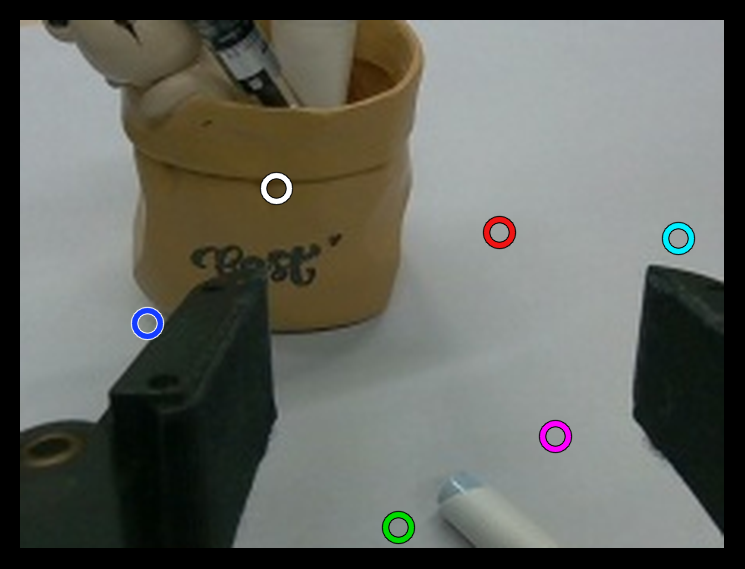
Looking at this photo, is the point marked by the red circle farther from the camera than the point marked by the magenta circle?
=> yes
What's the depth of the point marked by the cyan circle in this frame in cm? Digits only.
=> 25.3
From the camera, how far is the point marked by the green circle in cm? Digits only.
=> 16.7
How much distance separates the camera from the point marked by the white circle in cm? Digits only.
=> 16.6
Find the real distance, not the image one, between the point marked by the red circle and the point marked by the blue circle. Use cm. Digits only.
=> 12.7
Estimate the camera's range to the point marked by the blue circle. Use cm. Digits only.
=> 21.2
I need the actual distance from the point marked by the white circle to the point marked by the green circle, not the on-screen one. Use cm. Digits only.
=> 8.8
